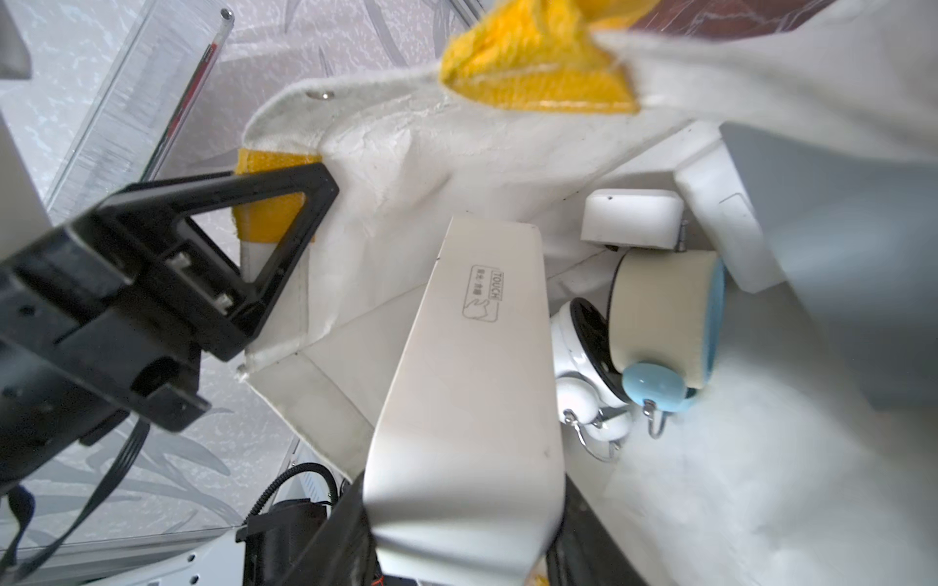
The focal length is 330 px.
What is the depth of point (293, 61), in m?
0.502
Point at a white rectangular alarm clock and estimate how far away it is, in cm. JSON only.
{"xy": [472, 381], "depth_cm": 8.9}
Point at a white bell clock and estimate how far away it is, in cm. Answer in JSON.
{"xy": [578, 351], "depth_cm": 22.0}
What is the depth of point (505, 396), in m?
0.087
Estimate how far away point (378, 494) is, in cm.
7.4
